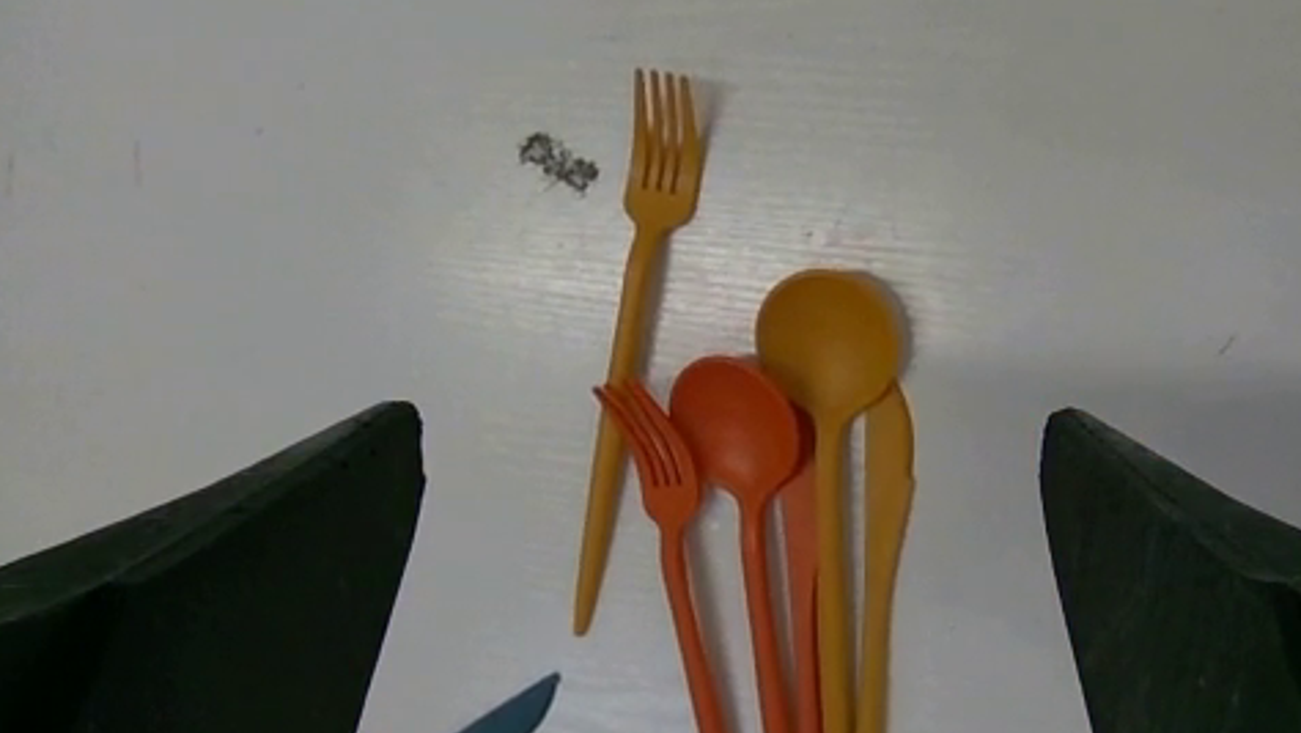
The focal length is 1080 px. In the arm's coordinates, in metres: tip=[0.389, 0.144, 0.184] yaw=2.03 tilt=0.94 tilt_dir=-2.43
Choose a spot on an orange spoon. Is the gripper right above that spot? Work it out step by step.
Orange spoon: at (734, 413)
Spot straight below the gripper: (937, 377)
Error right in the image ≈ -0.056 m
Error up in the image ≈ -0.011 m
Image right, in the arm's axes = (cos(yaw), sin(yaw)) = (cos(2.03), sin(2.03)) = (-0.443, 0.896)
Image up, in the arm's axes = (-sin(yaw), cos(yaw)) = (-0.896, -0.443)
Move = error right × image right + error up × image up = -0.056 × (-0.443, 0.896) + (-0.011) × (-0.896, -0.443) = (0.035, -0.045) m
New position = tip + move = (0.389, 0.144) + (0.035, -0.045) = (0.424, 0.099) m
Distance to move = √(0.035² + (-0.045)²) = 0.057 m
Lined up (within 0.02 m)? 0.057 ≥ 0.02, so no
